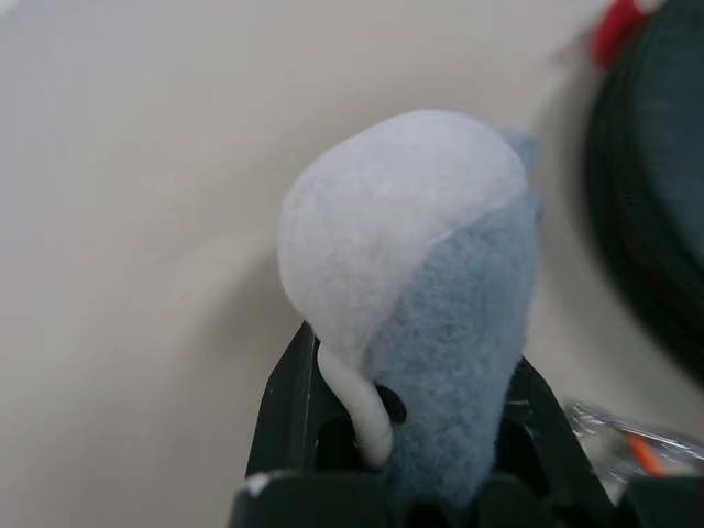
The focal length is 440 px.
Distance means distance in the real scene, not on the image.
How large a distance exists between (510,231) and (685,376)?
0.282 ft

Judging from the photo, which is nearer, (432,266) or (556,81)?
(432,266)

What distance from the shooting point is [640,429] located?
0.350 feet

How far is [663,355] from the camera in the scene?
11.4cm

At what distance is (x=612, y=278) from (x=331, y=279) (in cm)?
9.9

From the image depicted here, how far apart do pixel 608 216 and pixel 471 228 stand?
8.9 centimetres

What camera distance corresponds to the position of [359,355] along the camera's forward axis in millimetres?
61

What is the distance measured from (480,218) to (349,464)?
0.039 metres

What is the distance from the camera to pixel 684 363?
11.2cm

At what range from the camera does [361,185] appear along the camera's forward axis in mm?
63

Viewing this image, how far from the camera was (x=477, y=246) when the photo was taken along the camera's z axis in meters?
0.060

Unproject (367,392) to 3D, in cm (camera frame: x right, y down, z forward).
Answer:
(0.2, 1.8, 6.1)

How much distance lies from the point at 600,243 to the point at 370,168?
96 mm

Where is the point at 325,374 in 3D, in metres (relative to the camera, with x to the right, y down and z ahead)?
(-0.004, 0.016, 0.064)

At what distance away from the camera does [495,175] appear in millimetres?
65

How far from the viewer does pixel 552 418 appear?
0.062m

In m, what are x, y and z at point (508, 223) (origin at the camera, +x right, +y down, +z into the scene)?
(0.022, -0.006, 0.062)

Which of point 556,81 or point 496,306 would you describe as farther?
point 556,81

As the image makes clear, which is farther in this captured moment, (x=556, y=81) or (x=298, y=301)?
(x=556, y=81)

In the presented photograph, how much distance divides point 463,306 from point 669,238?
0.281 feet

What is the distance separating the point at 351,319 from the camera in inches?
2.38
